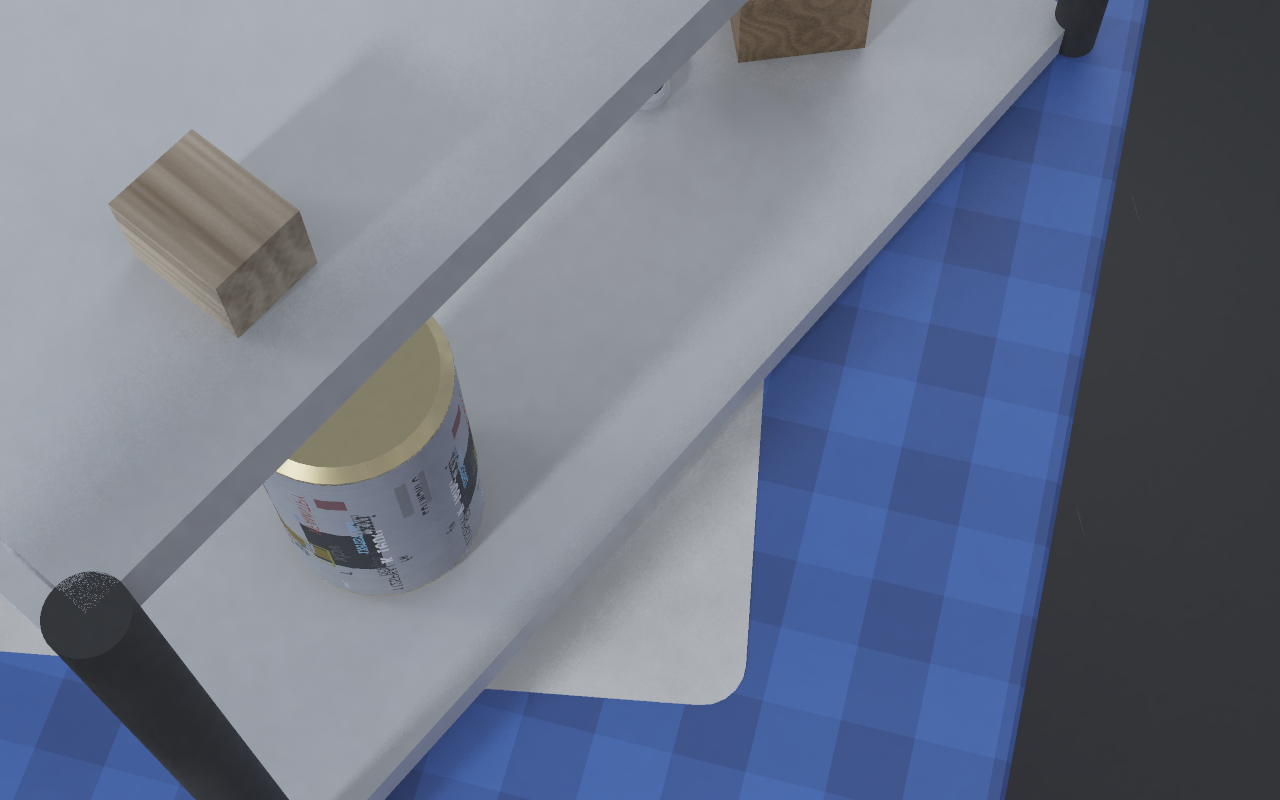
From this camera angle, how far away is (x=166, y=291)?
0.44 metres

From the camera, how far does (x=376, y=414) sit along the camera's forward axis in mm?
591

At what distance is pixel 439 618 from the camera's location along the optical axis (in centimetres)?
67.7

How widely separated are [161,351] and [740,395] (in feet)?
1.07

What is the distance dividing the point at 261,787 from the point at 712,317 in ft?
0.92

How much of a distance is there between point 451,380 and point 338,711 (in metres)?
0.14

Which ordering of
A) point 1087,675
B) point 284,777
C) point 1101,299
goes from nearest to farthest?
point 284,777, point 1087,675, point 1101,299

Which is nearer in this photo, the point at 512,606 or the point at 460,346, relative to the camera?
the point at 512,606

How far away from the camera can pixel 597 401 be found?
0.71 m

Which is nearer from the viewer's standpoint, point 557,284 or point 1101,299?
point 557,284

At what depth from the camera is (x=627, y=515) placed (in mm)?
696

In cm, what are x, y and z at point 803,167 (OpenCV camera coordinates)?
(6.7, -9.5, 75.9)

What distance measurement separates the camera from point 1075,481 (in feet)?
5.19

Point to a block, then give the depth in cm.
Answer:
(214,232), 42.0 cm

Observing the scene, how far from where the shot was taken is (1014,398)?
0.73 metres

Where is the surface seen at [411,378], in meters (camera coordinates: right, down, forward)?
(-0.073, -0.007, 0.597)

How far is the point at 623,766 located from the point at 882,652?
10.4 cm

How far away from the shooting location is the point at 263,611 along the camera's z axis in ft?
2.23
